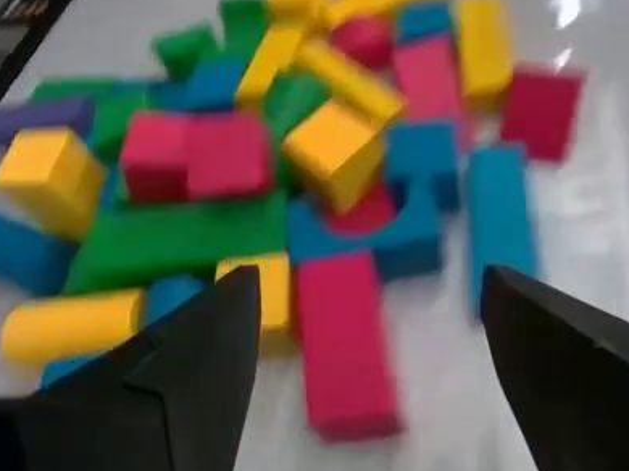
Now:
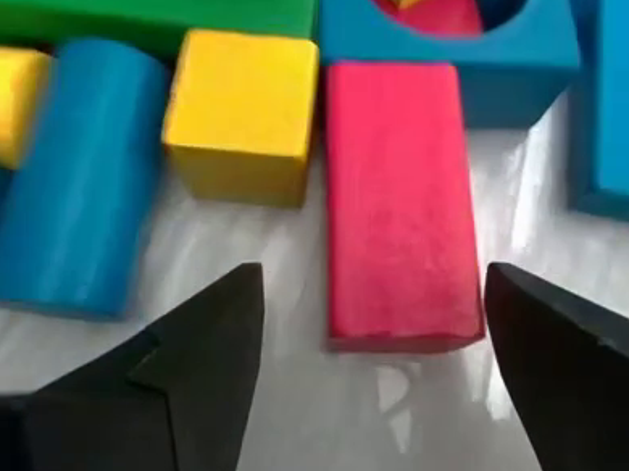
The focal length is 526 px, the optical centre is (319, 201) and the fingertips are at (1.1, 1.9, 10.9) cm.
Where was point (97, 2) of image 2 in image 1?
[169, 256]
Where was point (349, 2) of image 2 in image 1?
[303, 225]
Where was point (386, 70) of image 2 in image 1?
[328, 260]
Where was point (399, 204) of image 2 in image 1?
[344, 338]
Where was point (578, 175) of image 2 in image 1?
[471, 294]
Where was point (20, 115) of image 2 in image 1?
[135, 327]
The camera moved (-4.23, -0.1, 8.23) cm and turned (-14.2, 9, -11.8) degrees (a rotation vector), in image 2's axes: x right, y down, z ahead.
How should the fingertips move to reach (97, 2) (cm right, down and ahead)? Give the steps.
Same point in image 1: (169, 256)
Lens distortion: small
With the camera's turn undone = (169, 256) rotated by (14.2, -9, 11.8) degrees = (77, 81)
Disparity in y = 81 - 2 = 79 px
Pixels from centre = 81 - 201 = -120 px
Depth = (focal length * move down - pixels from centre * move ahead) / disparity = (526 * (-0.1) - (-120) * 8.23) / 79 = (-52.6 - (-987.6)) / 79 = 935 / 79 = 11.8 cm
Right of the camera = (x - centre x) * depth / focal length = (97 - 319) * 11.8 / 526 = -5.0 cm
Down from the camera = (y - centre y) * depth / focal length = (2 - 201) * 11.8 / 526 = -4.5 cm
Offset = (right, down, depth) - fingertips = (-5.0, -4.5, 11.8) - (1.1, 1.9, 10.9) = (-6.1, -6.4, 0.9) cm
Between the fingers? no
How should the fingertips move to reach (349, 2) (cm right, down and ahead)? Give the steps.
Same point in image 1: (303, 225)
Lens distortion: small
With the camera's turn undone = (303, 225) rotated by (14.2, -9, 11.8) degrees = (227, 80)
Disparity in x = 227 - 349 = -122 px
Pixels from centre = 227 - 319 = -92 px
Depth = (focal length * move right - pixels from centre * move ahead) / disparity = (526 * (-4.23) - (-92) * 8.23) / (-122) = (-2224.98 - (-757.16)) / (-122) = -1467.82 / (-122) = 12.0 cm
Right of the camera = (x - centre x) * depth / focal length = (349 - 319) * 12.0 / 526 = 0.7 cm
Down from the camera = (y - centre y) * depth / focal length = (2 - 201) * 12.0 / 526 = -4.5 cm
Offset = (right, down, depth) - fingertips = (0.7, -4.5, 12.0) - (1.1, 1.9, 10.9) = (-0.4, -6.4, 1.1) cm
Between the fingers? no
